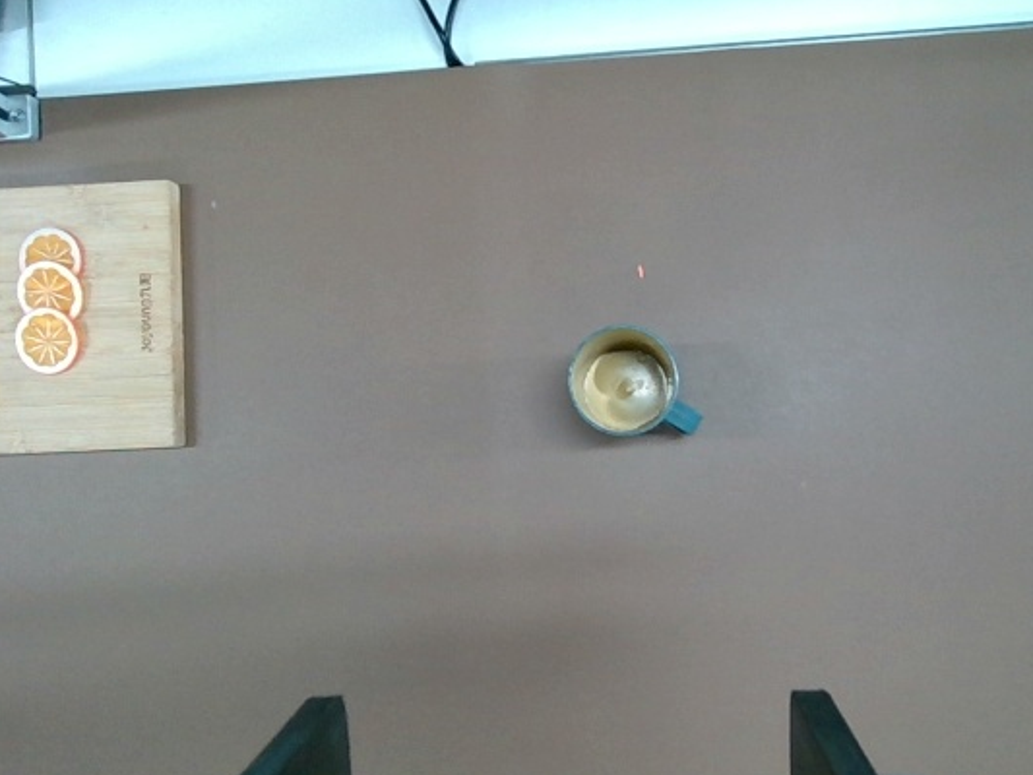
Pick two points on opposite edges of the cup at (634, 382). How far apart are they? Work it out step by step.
Real size ≈ 9.0 cm
Edge pixels: (634, 326), (634, 434)
Apparent size = 434 - 326 = 108 px
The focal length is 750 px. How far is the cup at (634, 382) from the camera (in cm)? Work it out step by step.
Depth = focal length × real size / apparent size = 750 × 9.0 / 108 = 62.5 cm
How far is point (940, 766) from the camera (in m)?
0.625
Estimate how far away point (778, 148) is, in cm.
64.5
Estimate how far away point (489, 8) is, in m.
0.660
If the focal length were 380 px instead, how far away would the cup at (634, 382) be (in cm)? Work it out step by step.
Depth = focal length × real size / apparent size = 380 × 9.0 / 108 = 31.7 cm
